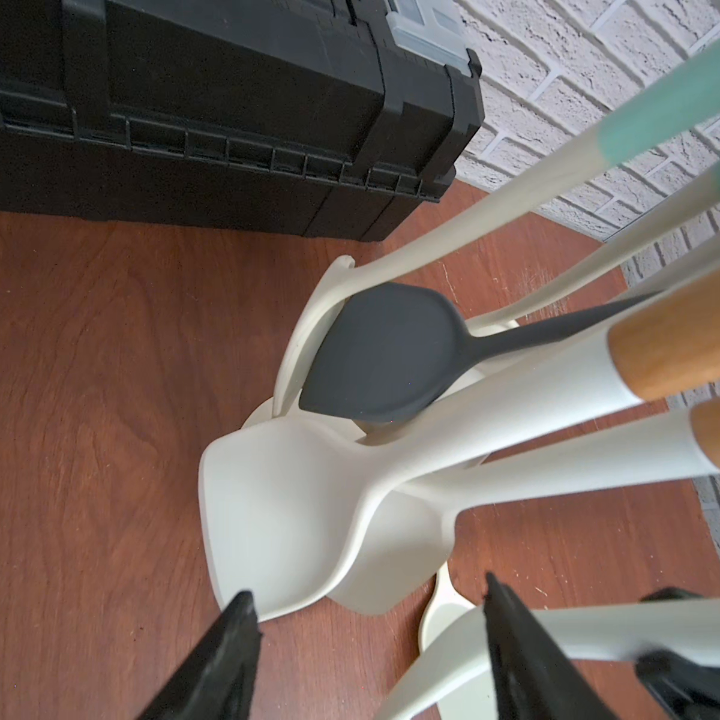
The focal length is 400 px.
depth from camera for the spatula near column 639, row 358
(Unit: millimeters)
Around 84 millimeters.
In the wrist cam, what up/down offset separates the end effector's pointing axis from the black toolbox near column 219, row 113 in millimeters?
109 millimeters up.
How far is the black toolbox near column 219, row 113 laterally from where the fingertips are in millimeters?
99 millimeters to the left.
Across and up/down, how far is the spatula near column 639, row 358 from where the TCP is pointing in millimeters?
55 millimeters to the right, 52 millimeters up.
